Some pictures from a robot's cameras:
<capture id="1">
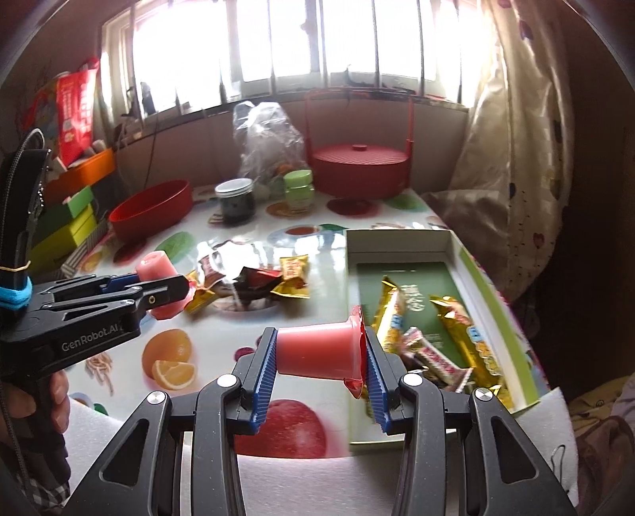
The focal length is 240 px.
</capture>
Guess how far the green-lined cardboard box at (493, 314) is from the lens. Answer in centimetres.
19.1

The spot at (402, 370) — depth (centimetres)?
8.2

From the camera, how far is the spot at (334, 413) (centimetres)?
16.8

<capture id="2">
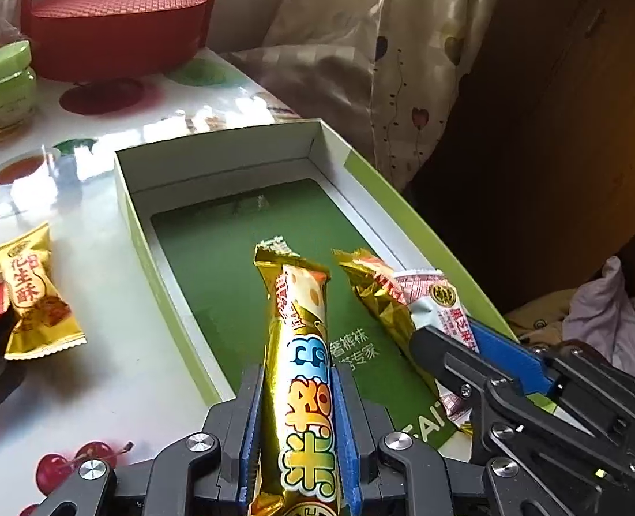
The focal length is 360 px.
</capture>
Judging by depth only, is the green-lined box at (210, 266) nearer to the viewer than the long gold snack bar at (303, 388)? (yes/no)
no

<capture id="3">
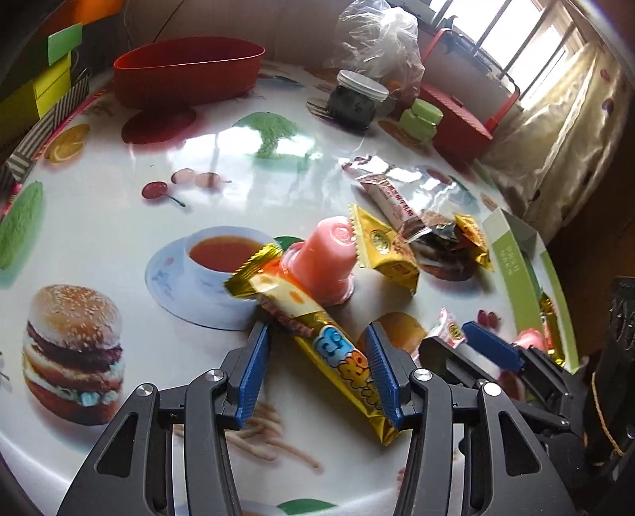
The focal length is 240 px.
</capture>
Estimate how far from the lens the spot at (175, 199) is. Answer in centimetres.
14.8

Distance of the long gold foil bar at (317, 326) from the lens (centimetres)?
11.6

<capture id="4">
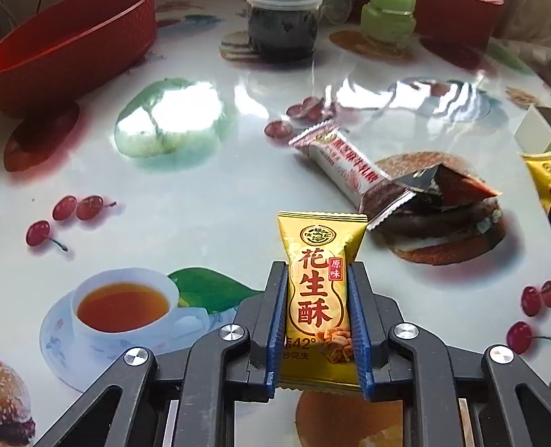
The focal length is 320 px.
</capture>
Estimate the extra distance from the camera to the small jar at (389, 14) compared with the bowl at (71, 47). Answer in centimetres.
6.2

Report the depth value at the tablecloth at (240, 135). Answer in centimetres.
20.1

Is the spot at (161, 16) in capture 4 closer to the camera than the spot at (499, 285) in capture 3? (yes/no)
no

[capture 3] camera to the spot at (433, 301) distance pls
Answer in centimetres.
17.8

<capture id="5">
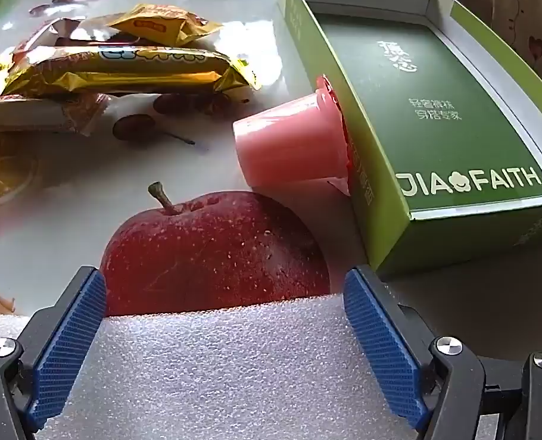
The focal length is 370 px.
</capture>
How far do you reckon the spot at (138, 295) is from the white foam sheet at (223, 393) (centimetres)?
4.5

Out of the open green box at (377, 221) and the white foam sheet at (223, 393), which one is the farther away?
open green box

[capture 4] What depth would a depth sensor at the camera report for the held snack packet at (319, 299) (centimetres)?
10.4

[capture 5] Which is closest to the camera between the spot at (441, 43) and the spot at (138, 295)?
spot at (138, 295)

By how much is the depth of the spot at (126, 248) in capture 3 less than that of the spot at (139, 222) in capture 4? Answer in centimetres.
4.5

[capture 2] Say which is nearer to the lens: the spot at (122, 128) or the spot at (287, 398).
spot at (287, 398)

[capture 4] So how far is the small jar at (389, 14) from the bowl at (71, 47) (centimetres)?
30.0

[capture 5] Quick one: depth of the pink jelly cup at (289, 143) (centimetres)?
13.2

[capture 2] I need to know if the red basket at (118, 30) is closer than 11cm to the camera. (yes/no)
no

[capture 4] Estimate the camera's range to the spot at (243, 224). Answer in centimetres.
16.5

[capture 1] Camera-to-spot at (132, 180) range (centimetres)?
58.1

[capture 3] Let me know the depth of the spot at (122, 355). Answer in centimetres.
9.4

